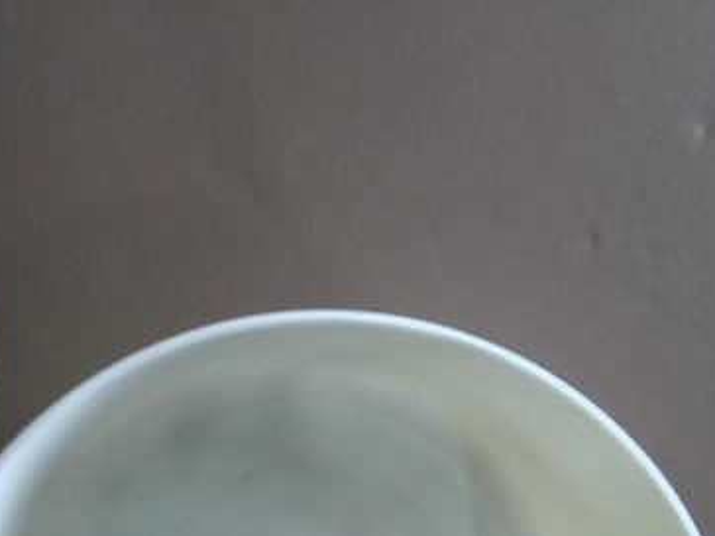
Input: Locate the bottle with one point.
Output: I can't answer that: there isn't a bottle in the photo.
Input: The bowl located at 55,491 is how far from the camera? (Unit: cm)
Output: 15.4 cm
